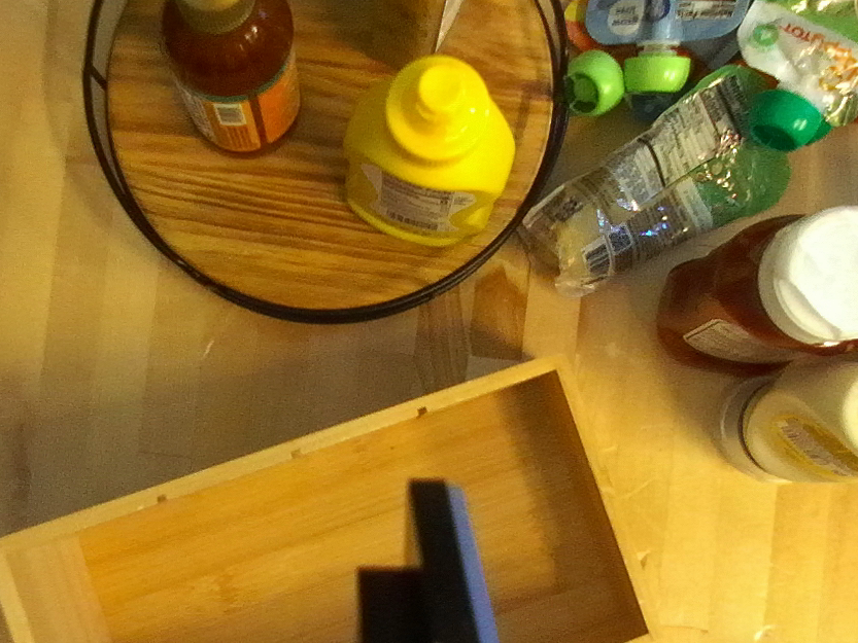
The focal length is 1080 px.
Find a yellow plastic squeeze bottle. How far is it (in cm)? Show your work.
Location: (430, 141)
Opposite edges: (350, 121), (507, 176)
Apparent span = sqrt((507 - 350)**2 + (176 - 121)**2) = 166 px
Physical span ~ 6.8 cm
Distance from the camera = focal length * physical span / apparent span = 1080 * 6.8 / 166 = 44.2 cm
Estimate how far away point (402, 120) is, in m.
0.412
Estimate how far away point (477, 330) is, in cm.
57.3
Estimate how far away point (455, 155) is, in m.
0.417
